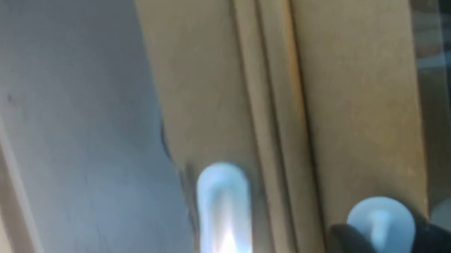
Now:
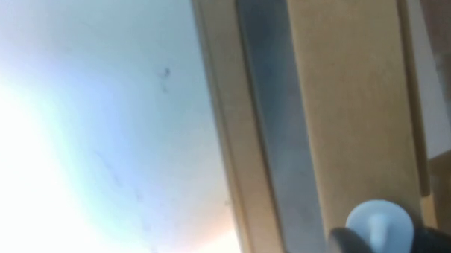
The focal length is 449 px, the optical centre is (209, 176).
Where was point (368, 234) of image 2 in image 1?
moved
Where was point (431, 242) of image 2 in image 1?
on the gripper
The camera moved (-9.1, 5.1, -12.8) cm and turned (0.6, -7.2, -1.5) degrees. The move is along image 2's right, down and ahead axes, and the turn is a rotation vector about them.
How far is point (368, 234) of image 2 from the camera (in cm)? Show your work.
Match in image 1: it moved, so can't triangulate
Depth by eye ≈ 11.2 cm
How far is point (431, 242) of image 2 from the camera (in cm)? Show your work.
Match in image 1: it moves with the camera, so can't triangulate
Depth by eye ≈ 10.3 cm
